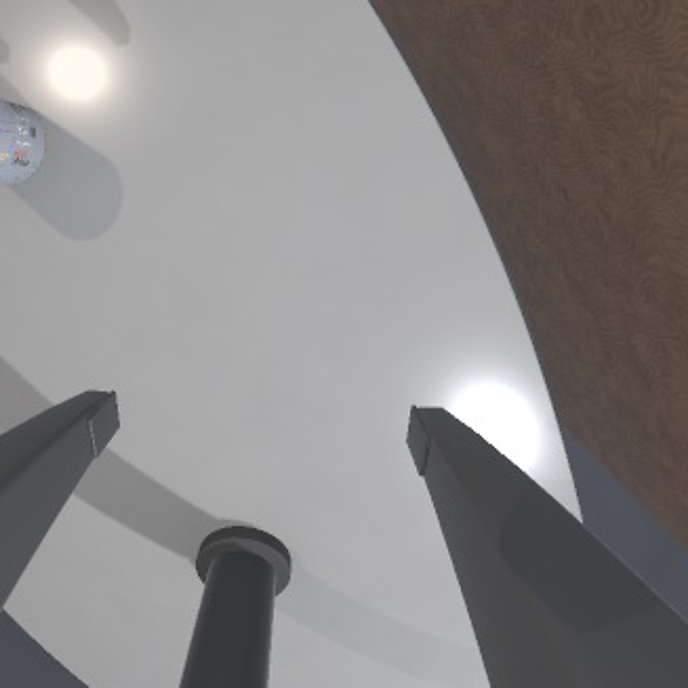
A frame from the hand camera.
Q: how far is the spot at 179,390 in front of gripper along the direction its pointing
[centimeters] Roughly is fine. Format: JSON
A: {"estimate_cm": 22}
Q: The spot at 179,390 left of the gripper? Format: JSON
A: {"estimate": true}
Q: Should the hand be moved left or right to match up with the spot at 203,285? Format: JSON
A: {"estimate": "left"}
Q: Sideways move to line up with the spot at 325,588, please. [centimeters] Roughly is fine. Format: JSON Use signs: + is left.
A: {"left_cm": -3}
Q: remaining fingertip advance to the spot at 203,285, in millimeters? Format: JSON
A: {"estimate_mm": 224}
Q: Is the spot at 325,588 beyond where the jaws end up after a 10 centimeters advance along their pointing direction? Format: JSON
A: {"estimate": true}
